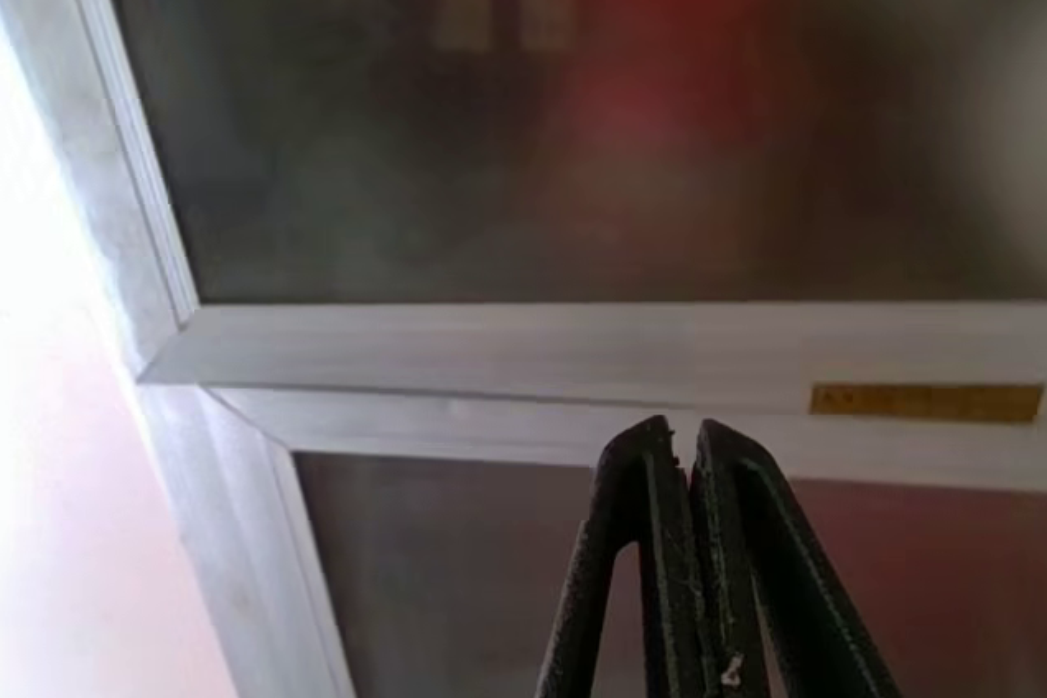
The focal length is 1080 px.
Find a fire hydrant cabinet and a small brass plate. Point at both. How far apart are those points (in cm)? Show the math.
Fire hydrant cabinet: at (1018, 339), depth ≈ 39.9 cm
Small brass plate: at (929, 402), depth ≈ 42.3 cm
Difference across the image ≈ 3.4 cm
Depth difference = 42.3 − 39.9 = 2.4 cm
Distance = √(difference across the image² + depth difference²) = √(3.4² + 2.4²) = 4.2 cm
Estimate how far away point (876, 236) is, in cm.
38.5
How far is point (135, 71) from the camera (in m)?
0.377
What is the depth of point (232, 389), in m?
0.463
